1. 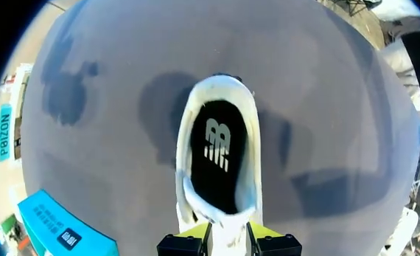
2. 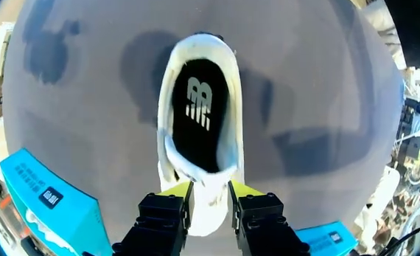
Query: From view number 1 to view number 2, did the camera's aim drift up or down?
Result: down
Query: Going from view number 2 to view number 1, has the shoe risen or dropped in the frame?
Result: dropped
